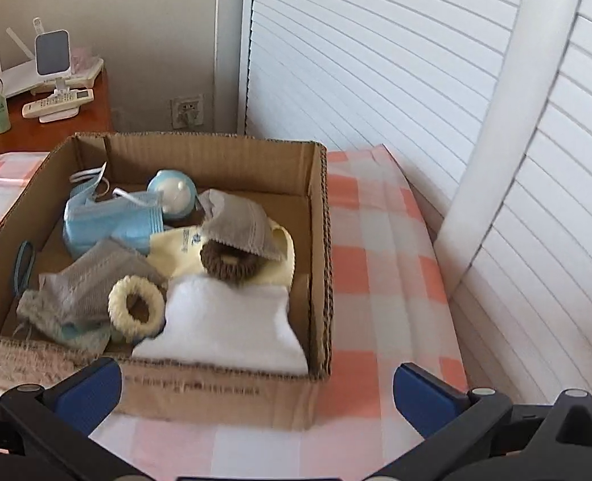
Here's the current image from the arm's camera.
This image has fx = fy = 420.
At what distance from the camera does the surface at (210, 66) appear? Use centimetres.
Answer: 99.8 centimetres
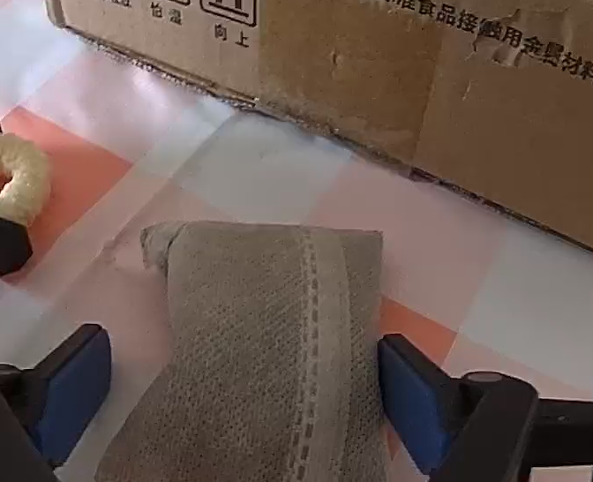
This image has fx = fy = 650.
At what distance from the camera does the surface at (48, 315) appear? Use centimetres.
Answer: 16.8 centimetres
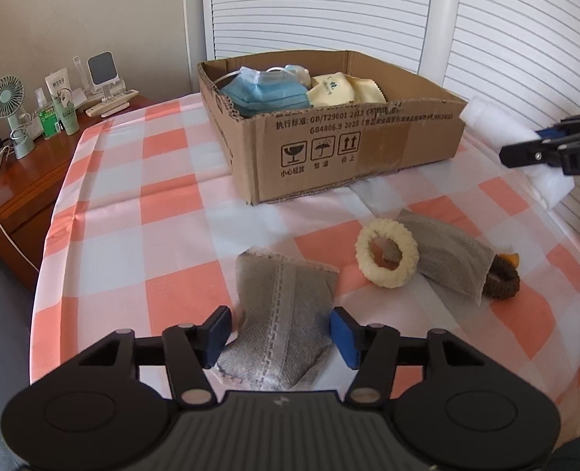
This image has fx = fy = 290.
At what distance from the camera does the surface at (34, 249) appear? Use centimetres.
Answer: 40.3 centimetres
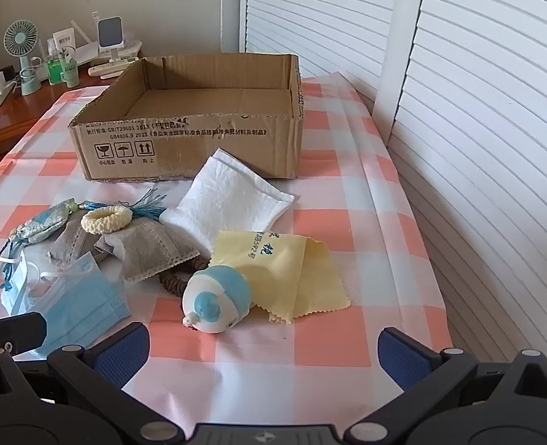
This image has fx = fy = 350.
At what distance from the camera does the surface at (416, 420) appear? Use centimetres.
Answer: 5.7 centimetres
